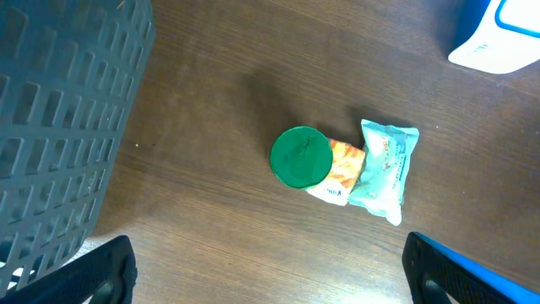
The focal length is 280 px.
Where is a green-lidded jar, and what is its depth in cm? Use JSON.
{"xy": [300, 153], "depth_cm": 28.6}
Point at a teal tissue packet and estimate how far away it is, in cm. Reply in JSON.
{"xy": [391, 140], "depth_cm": 34.1}
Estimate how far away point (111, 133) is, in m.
0.318
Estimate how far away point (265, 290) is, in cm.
36.8
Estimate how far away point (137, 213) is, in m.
0.360
